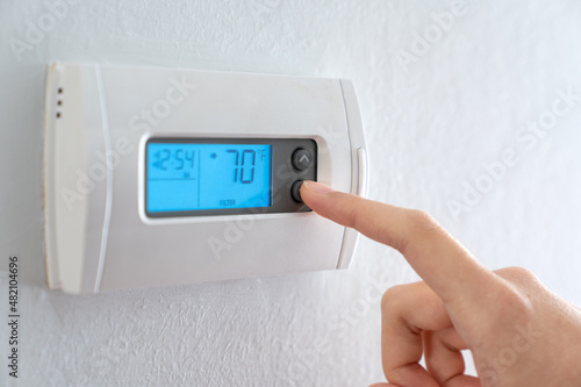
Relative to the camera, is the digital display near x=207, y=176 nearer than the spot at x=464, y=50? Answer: Yes
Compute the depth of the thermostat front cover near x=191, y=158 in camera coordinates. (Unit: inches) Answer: 12.5 in
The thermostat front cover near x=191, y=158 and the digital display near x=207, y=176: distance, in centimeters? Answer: 1.0 cm
